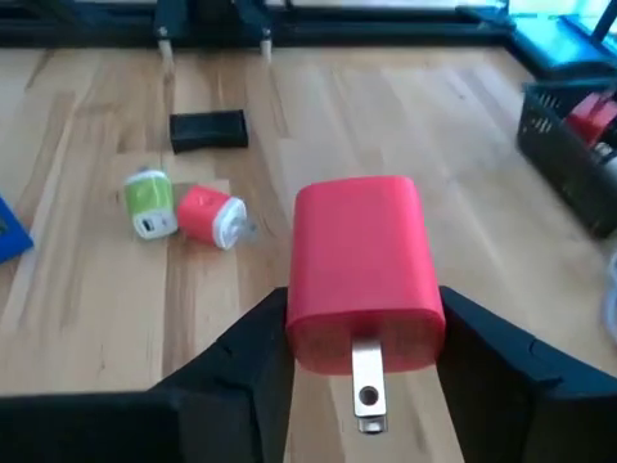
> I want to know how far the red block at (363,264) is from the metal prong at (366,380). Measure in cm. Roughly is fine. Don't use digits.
Two centimetres
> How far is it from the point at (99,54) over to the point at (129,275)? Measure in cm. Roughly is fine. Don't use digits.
Twenty-nine centimetres
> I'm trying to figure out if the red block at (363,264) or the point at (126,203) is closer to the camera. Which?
The red block at (363,264)
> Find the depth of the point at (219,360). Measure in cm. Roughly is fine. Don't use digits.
Seven centimetres
